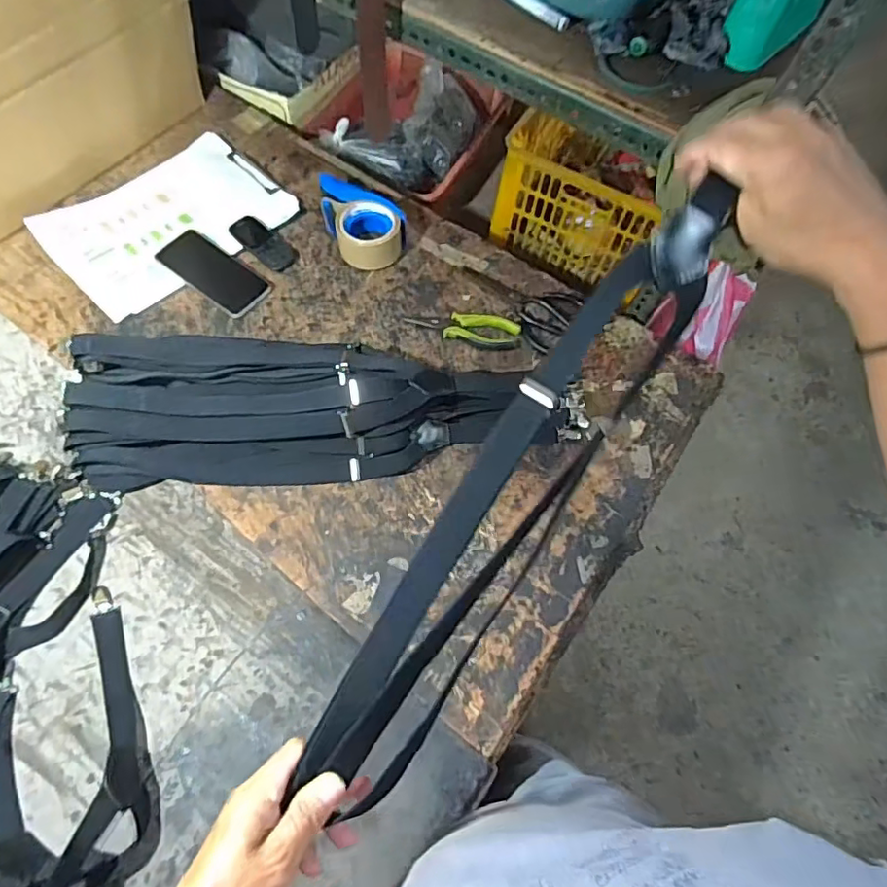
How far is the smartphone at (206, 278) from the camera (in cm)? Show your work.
Opposite edges: (172, 241), (257, 303)
Real size across the line of sight ≈ 15.4 cm
Size in pixels = √((257 - 172)² + (303 - 241)²) = 105 px
Focal length ≈ 570 px
Distance from the camera = focal length · real size / size in pixels = 570 · 15.4 / 105 = 83.6 cm
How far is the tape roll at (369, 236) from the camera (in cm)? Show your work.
Opposite edges: (368, 202), (368, 272)
Real size across the line of sight ≈ 10.7 cm
Size in pixels = 272 - 202 = 70 px
Distance from the camera = focal length · real size / size in pixels = 570 · 10.7 / 70 = 87.1 cm
